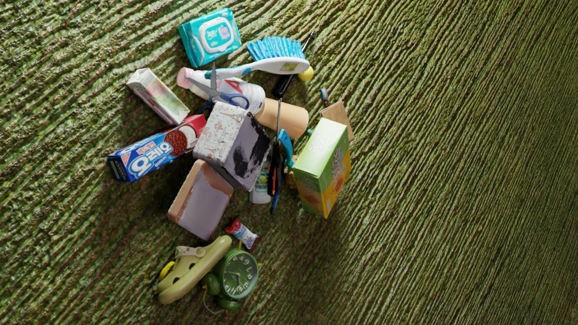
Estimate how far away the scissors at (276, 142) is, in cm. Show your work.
Edge pixels: (279, 99), (272, 196)
Actual span across the line of sight ≈ 21.9 cm
Span in pixels = √((279 - 272)² + (196 - 99)²) = 97 px
Focal length ≈ 550 px
Distance = focal length × actual span / span in pixels = 550 × 21.9 / 97 = 124.2 cm
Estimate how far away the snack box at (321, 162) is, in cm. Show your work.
Edge pixels: (345, 125), (305, 207)
Actual span across the line of sight ≈ 22.1 cm
Span in pixels = √((345 - 305)² + (207 - 125)²) = 91 px
Distance = focal length × actual span / span in pixels = 550 × 22.1 / 91 = 133.6 cm
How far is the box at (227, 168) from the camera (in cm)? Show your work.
Edge pixels: (249, 111), (190, 233)
Actual span across the line of sight ≈ 27.7 cm
Span in pixels = √((249 - 190)² + (233 - 111)²) = 136 px
Distance = focal length × actual span / span in pixels = 550 × 27.7 / 136 = 112.0 cm
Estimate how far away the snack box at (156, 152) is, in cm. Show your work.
Edge pixels: (110, 169), (205, 123)
Actual span across the line of sight ≈ 20.8 cm
Span in pixels = √((205 - 110)² + (169 - 123)²) = 106 px
Distance = focal length × actual span / span in pixels = 550 × 20.8 / 106 = 107.9 cm
